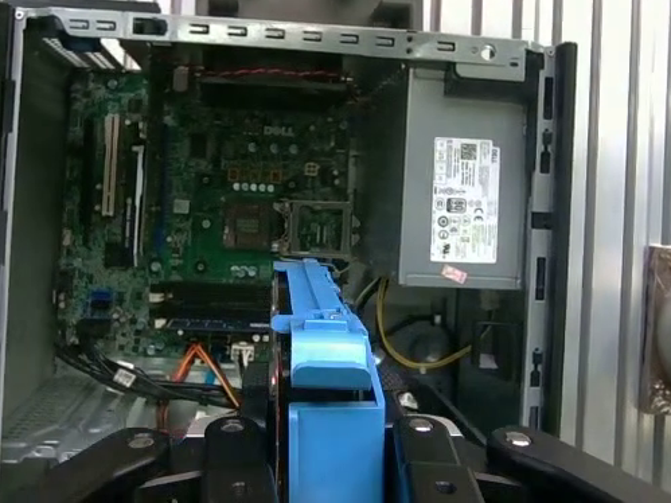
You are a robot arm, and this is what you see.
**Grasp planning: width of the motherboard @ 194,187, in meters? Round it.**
0.24 m

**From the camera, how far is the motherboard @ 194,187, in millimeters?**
461 mm

